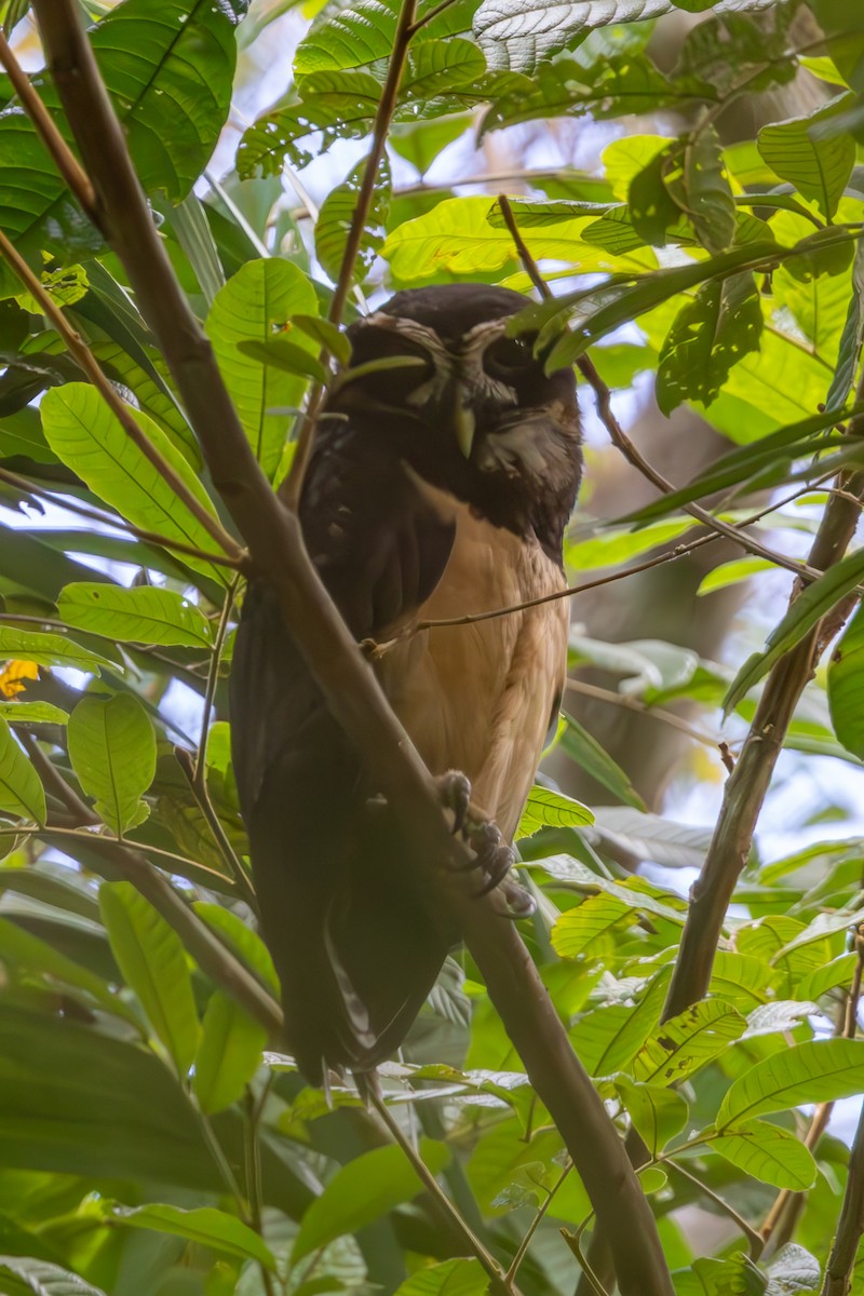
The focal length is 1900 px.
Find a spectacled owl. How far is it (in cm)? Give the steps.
Pixel: (463, 692)
Opposite edges: (315, 1081), (483, 291)
Size in pixels = sqrt((483 - 315)**2 + (1081 - 291)**2) = 808 px
Real size ~ 49.0 cm
Depth = focal length * real size / size in pixels = 1900 * 49.0 / 808 = 115.2 cm
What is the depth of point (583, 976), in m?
1.088
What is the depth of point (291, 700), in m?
1.080
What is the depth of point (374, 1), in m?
0.880
